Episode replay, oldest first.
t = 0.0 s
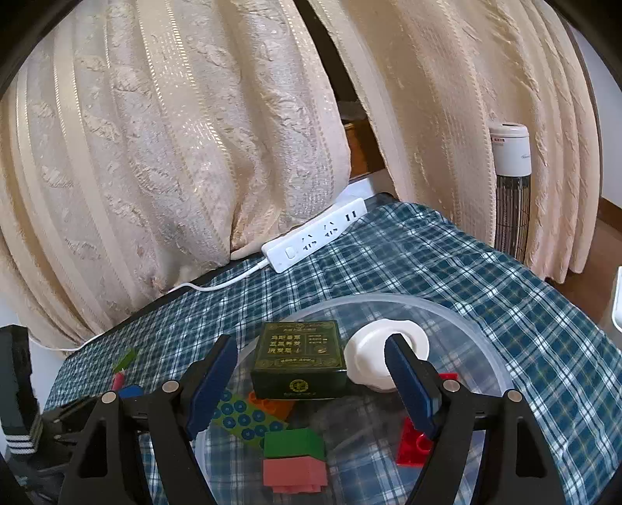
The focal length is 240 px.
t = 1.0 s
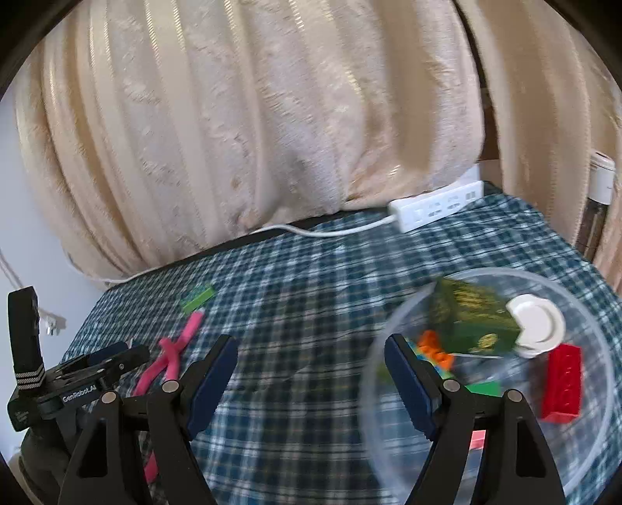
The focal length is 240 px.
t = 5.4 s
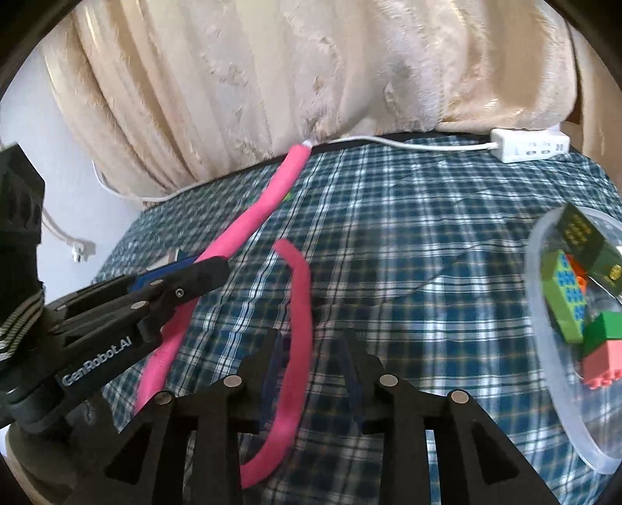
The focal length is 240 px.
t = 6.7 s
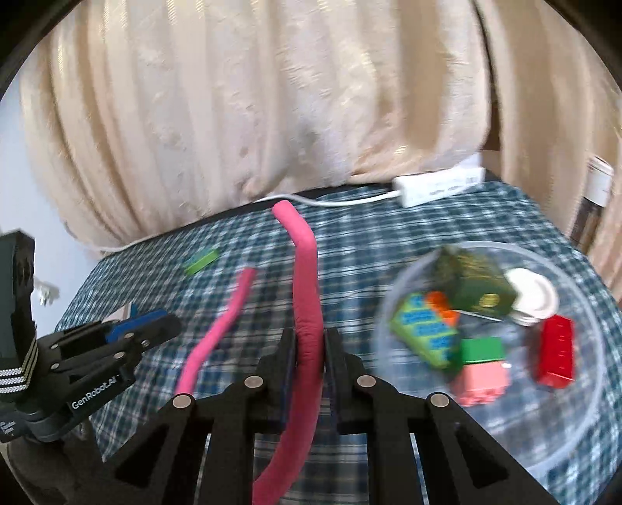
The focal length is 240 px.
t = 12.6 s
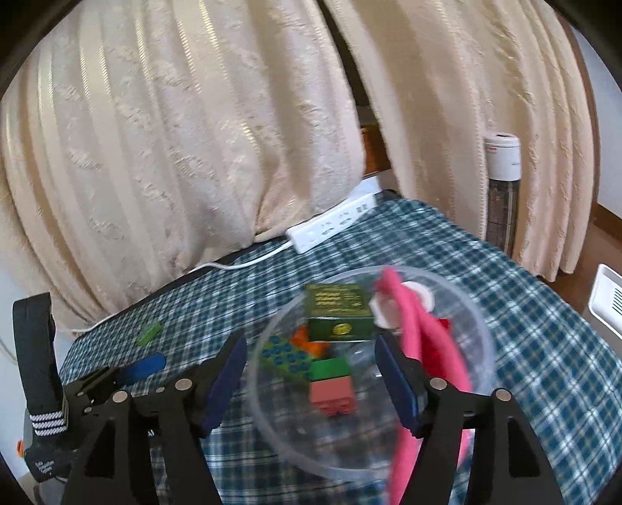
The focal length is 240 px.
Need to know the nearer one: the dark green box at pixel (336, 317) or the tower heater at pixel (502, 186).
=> Going with the dark green box.
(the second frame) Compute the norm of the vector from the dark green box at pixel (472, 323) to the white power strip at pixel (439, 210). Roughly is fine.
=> It's about 0.25 meters.
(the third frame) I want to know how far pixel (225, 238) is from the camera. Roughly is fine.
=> Estimated at 0.14 meters.
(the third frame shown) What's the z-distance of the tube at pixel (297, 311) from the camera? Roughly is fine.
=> That's 0.18 meters.
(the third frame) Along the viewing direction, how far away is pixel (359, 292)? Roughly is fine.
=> Estimated at 0.18 meters.
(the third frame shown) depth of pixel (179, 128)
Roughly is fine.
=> Around 0.41 meters.
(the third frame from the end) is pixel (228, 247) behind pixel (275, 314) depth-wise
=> No
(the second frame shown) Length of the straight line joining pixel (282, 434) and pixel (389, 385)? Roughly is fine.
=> The distance is about 0.10 meters.
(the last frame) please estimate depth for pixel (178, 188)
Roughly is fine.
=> Estimated at 0.37 meters.
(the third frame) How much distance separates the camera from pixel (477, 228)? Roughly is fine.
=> Around 0.18 meters.
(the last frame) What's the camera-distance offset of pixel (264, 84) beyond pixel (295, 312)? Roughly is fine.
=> 0.08 meters behind.
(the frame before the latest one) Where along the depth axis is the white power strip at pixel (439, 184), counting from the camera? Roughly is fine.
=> Looks like 0.33 meters.
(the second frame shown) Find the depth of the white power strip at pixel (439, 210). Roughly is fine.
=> Roughly 0.33 meters from the viewpoint.
